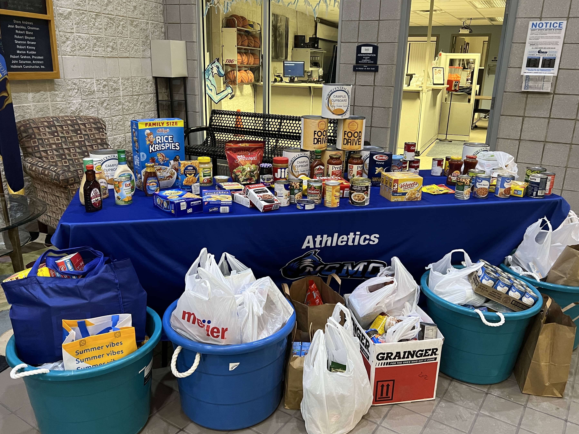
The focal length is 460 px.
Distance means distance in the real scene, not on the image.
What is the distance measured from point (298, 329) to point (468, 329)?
0.82 m

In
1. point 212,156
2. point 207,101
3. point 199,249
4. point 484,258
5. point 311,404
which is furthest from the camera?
point 207,101

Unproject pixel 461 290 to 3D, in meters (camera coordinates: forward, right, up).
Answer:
(2.23, 0.84, -0.36)

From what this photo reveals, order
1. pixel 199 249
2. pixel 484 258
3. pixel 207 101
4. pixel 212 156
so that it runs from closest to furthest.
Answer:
pixel 199 249 → pixel 484 258 → pixel 212 156 → pixel 207 101

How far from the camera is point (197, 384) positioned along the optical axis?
6.27ft

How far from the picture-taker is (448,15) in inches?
444

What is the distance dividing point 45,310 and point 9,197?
5.33 feet

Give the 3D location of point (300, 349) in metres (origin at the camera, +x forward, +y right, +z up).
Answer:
(2.13, 0.05, -0.62)

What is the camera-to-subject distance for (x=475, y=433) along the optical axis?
198cm

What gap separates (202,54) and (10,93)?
258cm

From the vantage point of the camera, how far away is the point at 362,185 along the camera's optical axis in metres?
2.39

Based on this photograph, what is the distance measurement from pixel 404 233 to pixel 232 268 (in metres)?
0.95

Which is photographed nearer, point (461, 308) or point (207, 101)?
point (461, 308)

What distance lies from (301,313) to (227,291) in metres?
0.57

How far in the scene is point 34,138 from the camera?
12.5ft

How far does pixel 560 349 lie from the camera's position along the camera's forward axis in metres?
2.13

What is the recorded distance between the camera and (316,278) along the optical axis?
2426mm

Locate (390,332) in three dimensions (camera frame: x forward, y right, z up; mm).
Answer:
(2082, 459, -527)

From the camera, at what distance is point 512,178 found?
8.70 feet

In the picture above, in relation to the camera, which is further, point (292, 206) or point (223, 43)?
point (223, 43)

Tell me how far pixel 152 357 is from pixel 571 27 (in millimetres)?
4132

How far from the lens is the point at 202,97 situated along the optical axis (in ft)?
18.0

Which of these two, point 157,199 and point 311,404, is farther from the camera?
point 157,199
